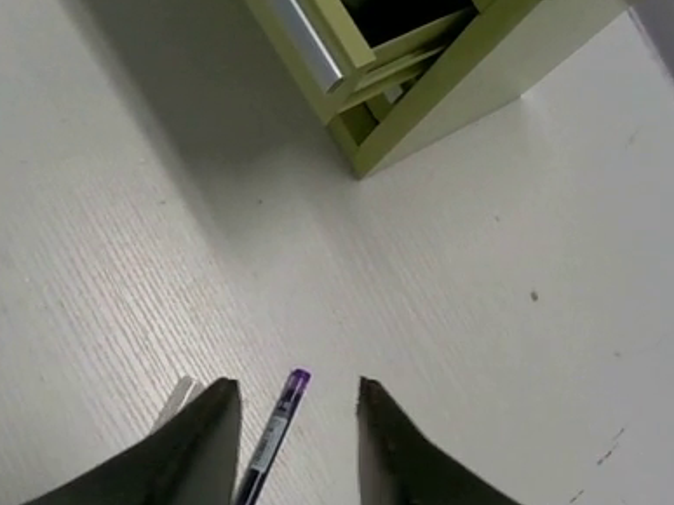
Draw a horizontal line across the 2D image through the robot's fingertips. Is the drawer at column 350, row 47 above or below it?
above
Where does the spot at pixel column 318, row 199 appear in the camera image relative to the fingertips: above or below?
above
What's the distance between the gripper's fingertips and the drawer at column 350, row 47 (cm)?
16.2
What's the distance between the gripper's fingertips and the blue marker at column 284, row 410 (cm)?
21.4
